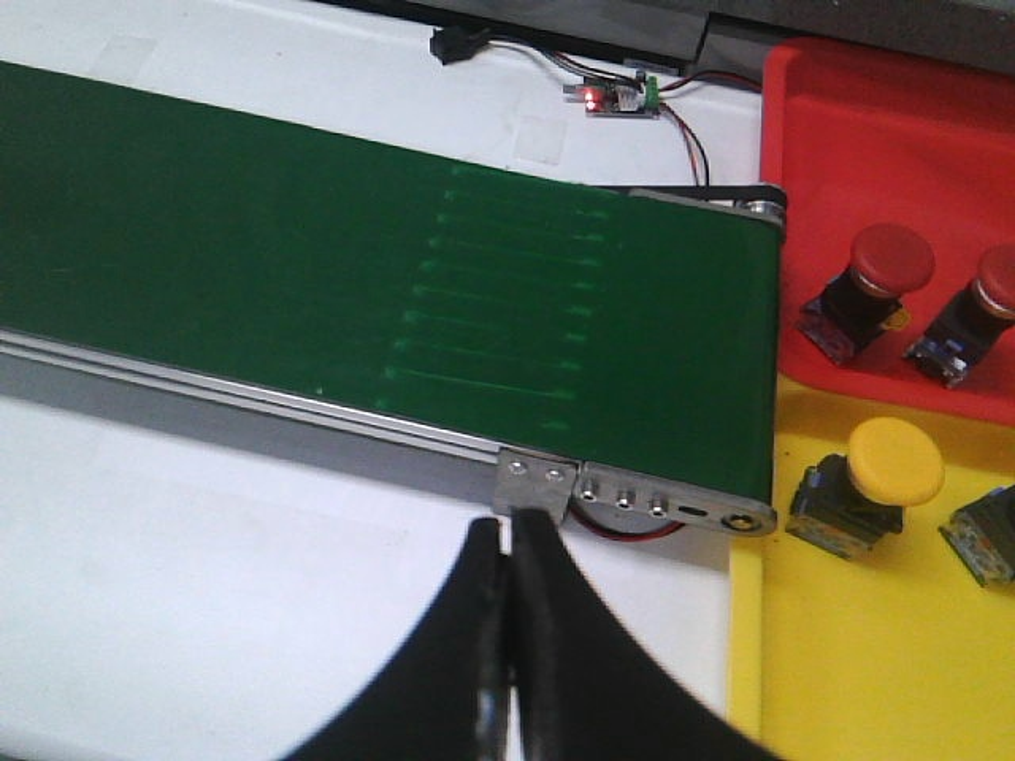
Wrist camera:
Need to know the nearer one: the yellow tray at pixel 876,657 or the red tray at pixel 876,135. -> The yellow tray is closer.
